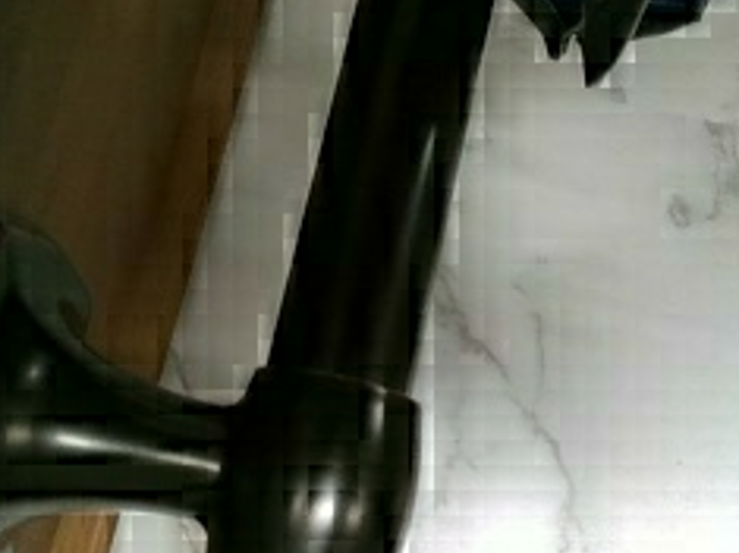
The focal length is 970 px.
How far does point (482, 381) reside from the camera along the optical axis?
0.207m

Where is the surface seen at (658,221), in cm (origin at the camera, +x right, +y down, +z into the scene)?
(6.5, -1.2, 21.6)

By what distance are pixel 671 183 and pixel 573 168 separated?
22 millimetres

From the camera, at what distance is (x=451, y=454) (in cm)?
20.3

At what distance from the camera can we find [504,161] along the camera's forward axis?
8.62 inches

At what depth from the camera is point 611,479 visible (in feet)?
0.663

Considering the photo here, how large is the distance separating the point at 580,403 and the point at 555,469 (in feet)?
0.049

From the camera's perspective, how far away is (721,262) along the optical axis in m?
0.214

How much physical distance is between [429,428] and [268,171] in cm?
6.6

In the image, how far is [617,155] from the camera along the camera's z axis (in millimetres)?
220

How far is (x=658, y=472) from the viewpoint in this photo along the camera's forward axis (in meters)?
0.203

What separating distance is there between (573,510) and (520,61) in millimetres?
102

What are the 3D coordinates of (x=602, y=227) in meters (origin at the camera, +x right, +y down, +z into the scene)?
(0.052, -0.011, 0.215)

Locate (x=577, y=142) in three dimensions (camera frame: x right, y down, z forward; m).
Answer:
(0.048, -0.031, 0.220)

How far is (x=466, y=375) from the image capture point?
0.207 meters

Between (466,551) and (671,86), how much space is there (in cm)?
11.5

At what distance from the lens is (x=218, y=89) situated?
209 mm

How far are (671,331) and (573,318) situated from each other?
0.83 inches
